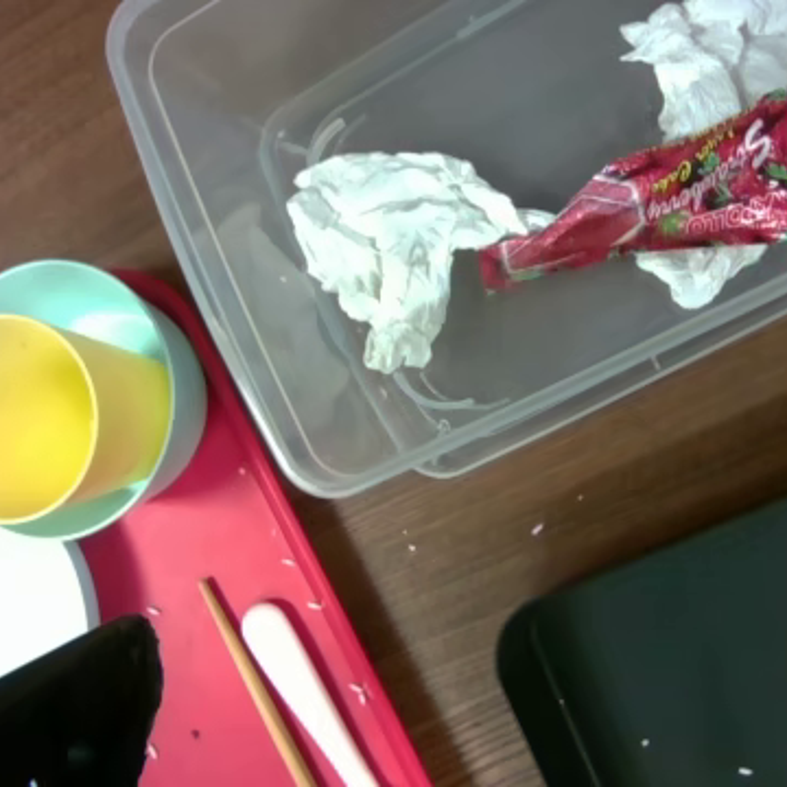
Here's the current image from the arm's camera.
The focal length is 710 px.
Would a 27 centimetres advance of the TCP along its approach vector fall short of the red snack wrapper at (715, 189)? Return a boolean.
false
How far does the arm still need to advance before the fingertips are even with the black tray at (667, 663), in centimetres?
15 centimetres ahead.
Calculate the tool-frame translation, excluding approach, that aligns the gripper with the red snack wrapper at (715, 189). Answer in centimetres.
Move 8 centimetres to the right and 3 centimetres up.
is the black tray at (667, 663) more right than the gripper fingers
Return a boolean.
true
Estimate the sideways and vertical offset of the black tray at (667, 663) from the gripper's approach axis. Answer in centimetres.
The sideways and vertical offset from the gripper's axis to the black tray at (667, 663) is 7 centimetres to the right and 16 centimetres down.
